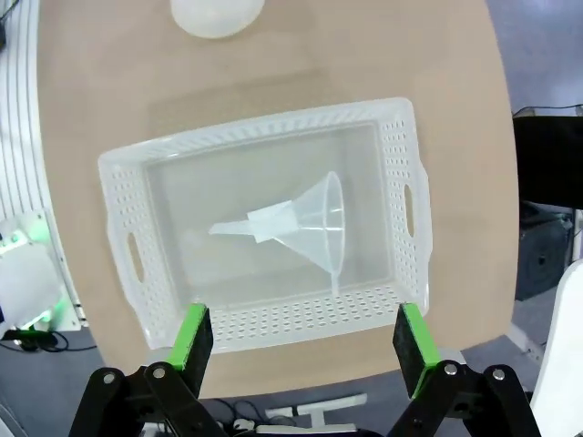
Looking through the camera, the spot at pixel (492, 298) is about 39 centimetres away.
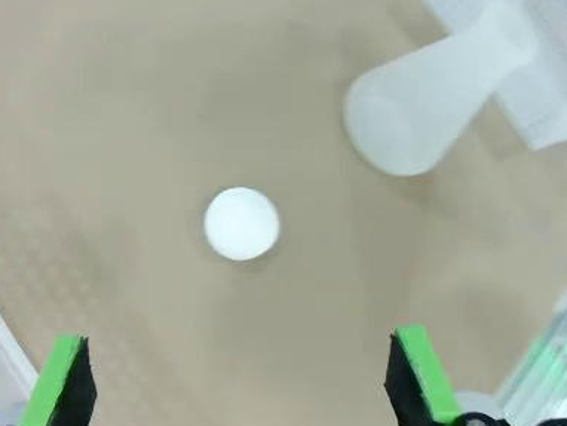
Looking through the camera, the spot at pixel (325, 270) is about 42 centimetres away.
